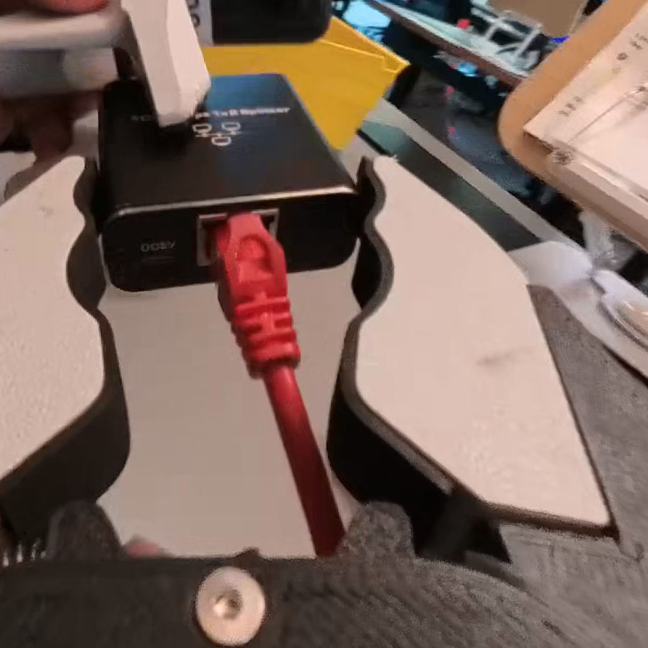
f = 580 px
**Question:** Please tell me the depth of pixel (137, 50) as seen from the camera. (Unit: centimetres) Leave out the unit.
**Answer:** 11.7

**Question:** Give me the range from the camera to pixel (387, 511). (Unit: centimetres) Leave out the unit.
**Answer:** 6.8

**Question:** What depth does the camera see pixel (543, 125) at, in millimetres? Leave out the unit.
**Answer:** 452

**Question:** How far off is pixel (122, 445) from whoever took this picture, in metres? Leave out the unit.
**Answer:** 0.080

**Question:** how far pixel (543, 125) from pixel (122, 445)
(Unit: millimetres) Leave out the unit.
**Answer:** 451

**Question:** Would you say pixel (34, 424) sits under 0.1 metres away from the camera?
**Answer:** Yes.

